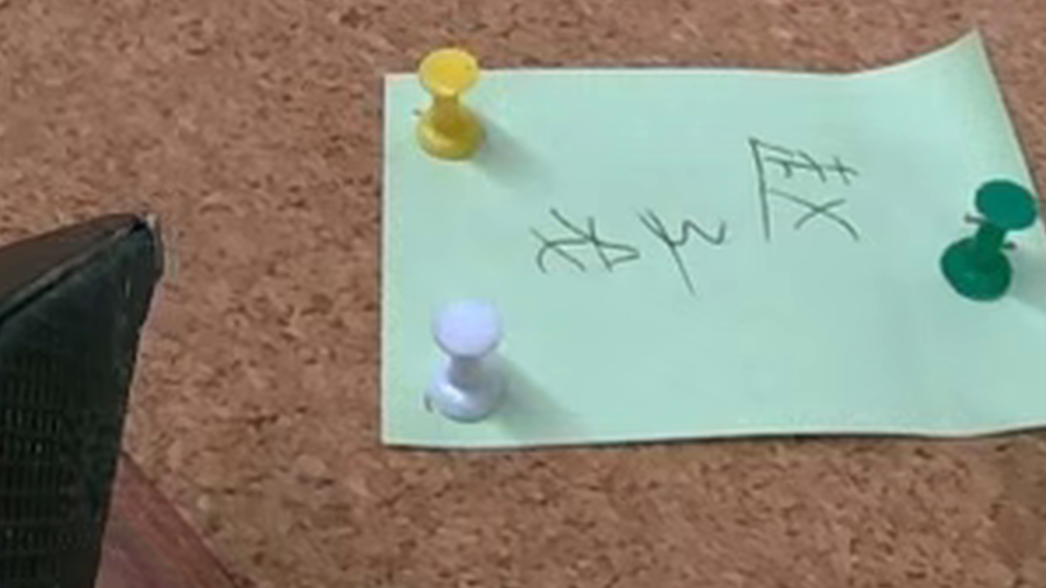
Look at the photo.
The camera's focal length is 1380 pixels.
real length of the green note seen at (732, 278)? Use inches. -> Roughly 3.0 in.
